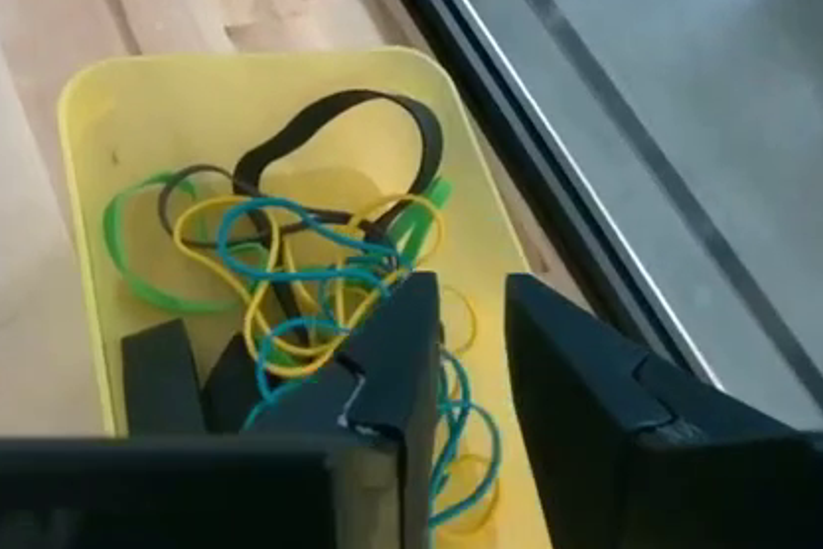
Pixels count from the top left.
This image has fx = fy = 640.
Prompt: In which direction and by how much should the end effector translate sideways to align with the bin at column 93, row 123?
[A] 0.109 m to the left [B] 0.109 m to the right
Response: A

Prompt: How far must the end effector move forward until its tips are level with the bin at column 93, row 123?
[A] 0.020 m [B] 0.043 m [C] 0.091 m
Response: C

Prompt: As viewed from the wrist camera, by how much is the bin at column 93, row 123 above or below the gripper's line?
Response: 0.010 m up

